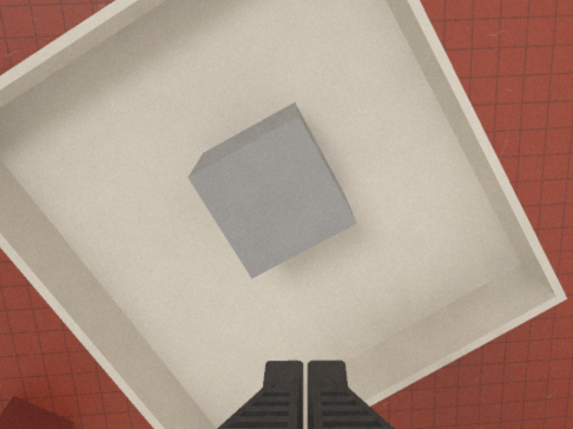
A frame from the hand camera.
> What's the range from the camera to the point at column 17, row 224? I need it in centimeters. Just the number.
30.4
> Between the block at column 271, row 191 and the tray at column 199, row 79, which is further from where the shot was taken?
tray
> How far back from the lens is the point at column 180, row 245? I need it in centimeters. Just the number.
34.0
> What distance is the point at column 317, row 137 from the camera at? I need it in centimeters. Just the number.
32.2
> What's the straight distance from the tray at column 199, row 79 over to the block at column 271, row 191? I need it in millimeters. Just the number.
83
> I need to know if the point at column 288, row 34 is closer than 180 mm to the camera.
no
